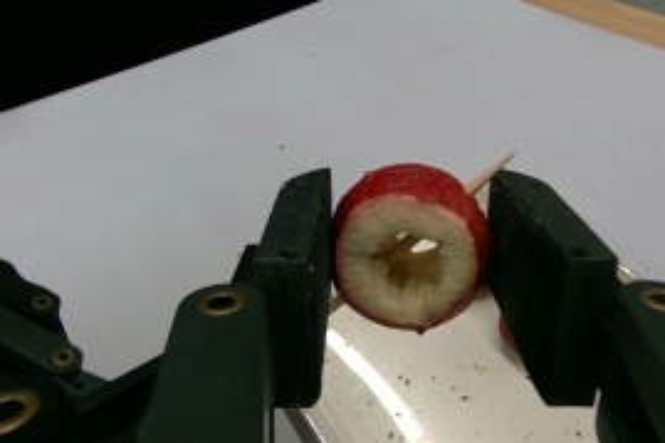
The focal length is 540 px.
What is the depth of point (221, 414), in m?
0.049
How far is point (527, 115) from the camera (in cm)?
37.2
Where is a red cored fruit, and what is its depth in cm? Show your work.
Location: (411, 228)
Opposite edges: (337, 247), (488, 247)
Size in the image = 488 - 337 = 151 px
Physical size ≈ 2.3 cm
Distance from the camera = focal length · physical size / size in the image = 540 · 2.3 / 151 = 8.2 cm
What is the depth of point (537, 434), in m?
0.204
